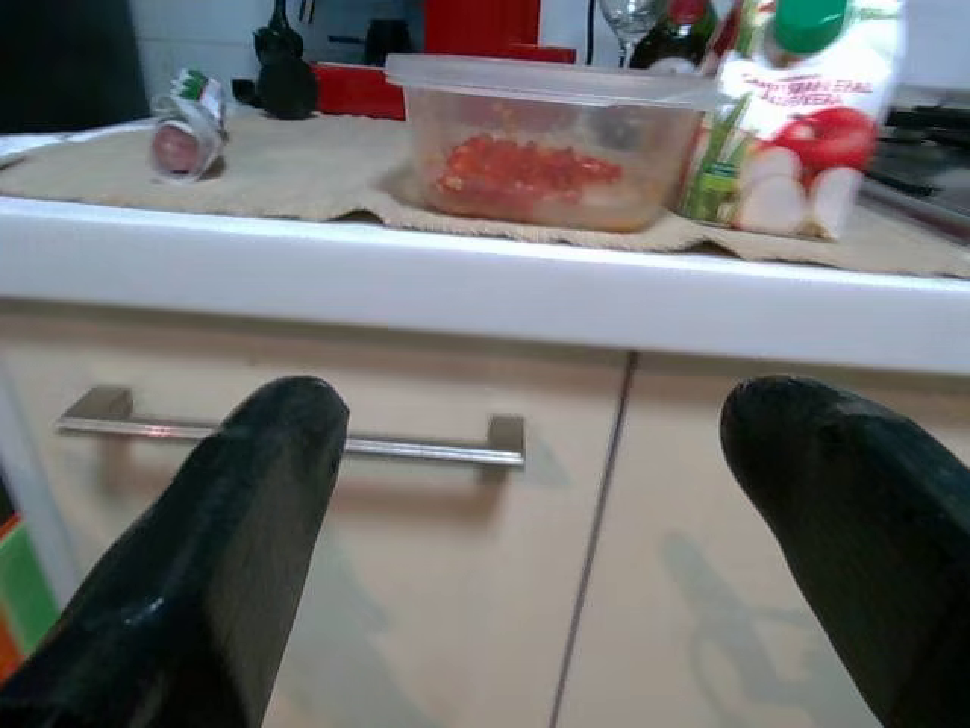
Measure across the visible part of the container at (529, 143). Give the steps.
Physical size ~ 11.6 cm
Opposite edges: (412, 133), (690, 157)
Size in pixels = sqrt((690 - 412)**2 + (157 - 133)**2) = 279 px
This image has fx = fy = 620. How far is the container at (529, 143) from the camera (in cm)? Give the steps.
Depth = focal length * physical size / size in pixels = 620 * 11.6 / 279 = 25.8 cm
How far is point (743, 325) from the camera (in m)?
0.245
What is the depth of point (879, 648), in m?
0.071
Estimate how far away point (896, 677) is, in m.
0.069
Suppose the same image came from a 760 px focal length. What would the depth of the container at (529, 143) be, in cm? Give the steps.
Depth = focal length * physical size / size in pixels = 760 * 11.6 / 279 = 31.6 cm
